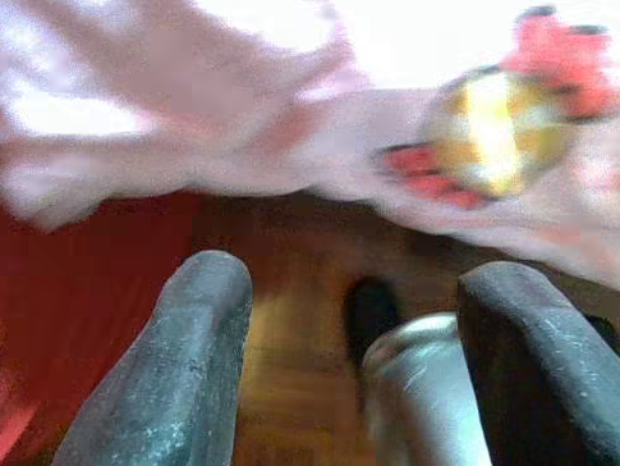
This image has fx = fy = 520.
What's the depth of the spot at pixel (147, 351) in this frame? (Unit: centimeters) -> 6.5 centimeters
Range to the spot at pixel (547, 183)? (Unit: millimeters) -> 242 millimeters
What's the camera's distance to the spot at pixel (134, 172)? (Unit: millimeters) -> 295 millimeters
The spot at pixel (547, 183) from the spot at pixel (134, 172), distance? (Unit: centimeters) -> 22.0 centimeters
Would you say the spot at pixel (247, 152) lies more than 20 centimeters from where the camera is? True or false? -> True
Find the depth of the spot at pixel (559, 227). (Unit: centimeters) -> 27.0 centimeters
